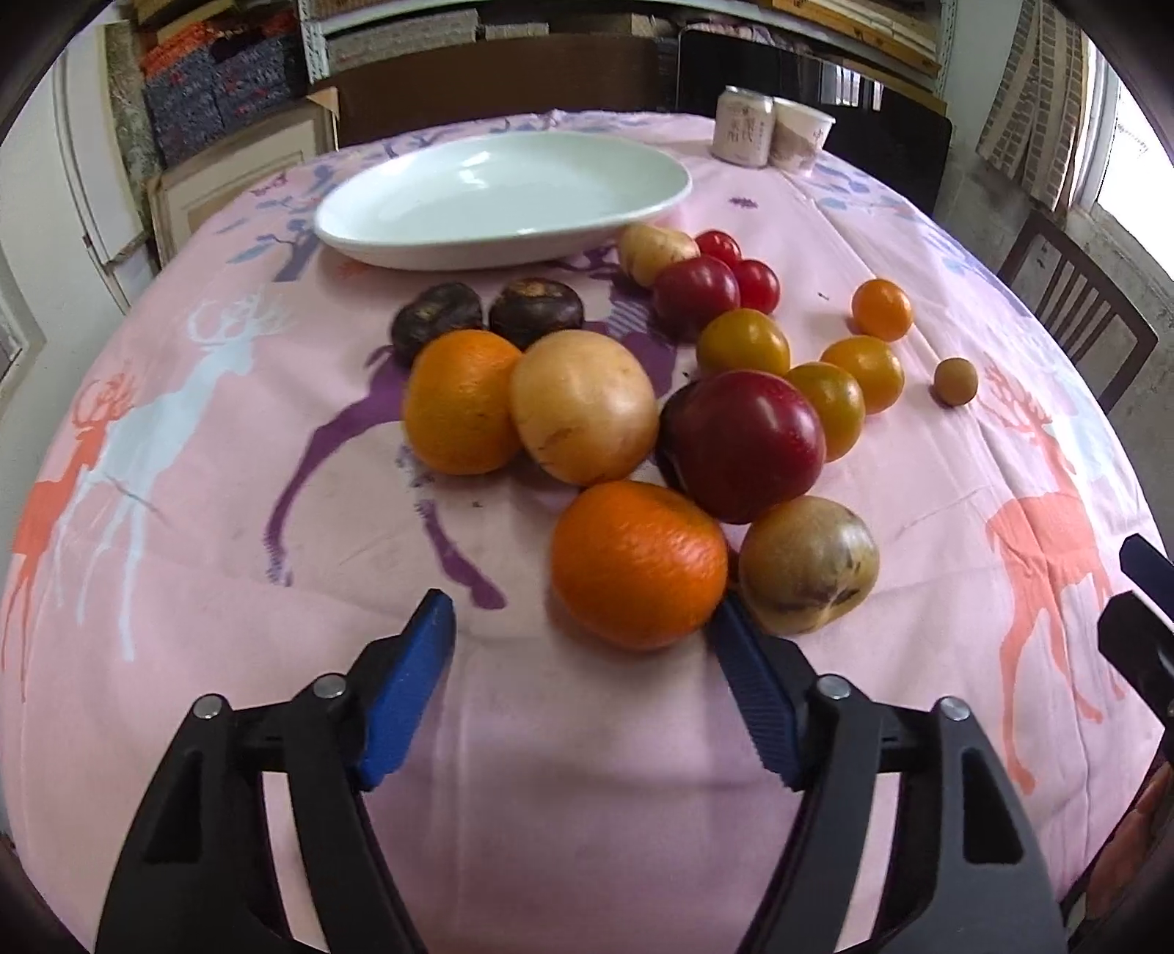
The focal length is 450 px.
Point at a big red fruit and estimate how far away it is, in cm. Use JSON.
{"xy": [745, 445], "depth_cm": 10.4}
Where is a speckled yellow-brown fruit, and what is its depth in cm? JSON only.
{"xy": [808, 566], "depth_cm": 10.0}
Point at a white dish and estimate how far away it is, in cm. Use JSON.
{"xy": [507, 199], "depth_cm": 27.8}
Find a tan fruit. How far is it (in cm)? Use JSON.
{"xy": [584, 408], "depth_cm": 10.6}
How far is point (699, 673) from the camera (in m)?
0.116
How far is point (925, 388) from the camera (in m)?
0.188
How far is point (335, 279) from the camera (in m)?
0.231
